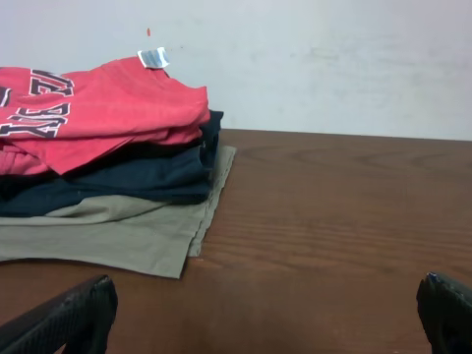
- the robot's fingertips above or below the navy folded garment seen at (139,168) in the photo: Below.
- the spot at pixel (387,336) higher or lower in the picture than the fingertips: Lower.
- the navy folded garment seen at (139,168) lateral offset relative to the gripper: 13.7 centimetres left.
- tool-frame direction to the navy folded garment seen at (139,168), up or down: Down.
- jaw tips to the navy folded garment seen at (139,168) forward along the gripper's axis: 23.5 centimetres.
